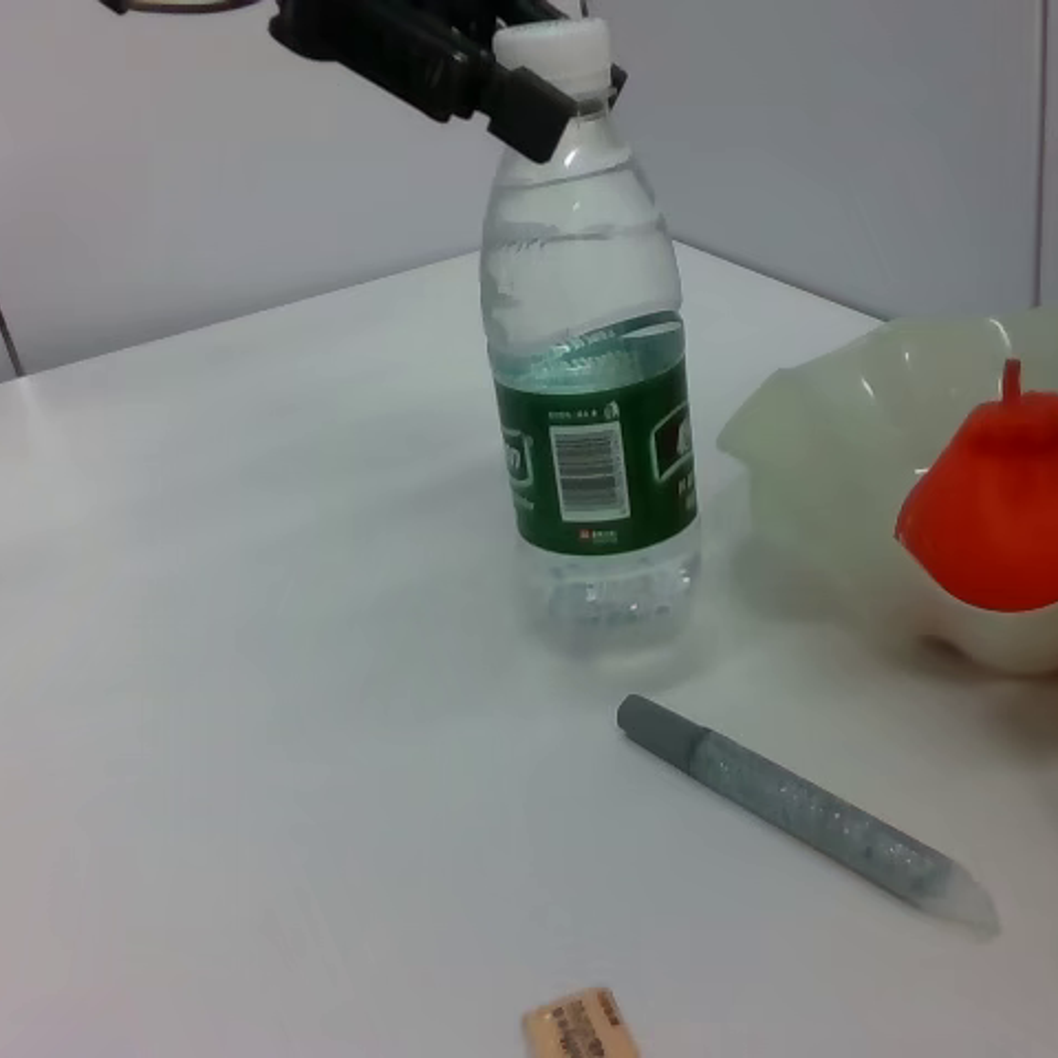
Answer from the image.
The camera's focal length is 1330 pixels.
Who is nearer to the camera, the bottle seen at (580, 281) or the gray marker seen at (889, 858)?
The gray marker
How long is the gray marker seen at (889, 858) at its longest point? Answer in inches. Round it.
5 in
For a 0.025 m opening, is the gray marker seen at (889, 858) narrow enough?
Yes
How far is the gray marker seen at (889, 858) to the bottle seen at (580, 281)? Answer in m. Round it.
0.19 m
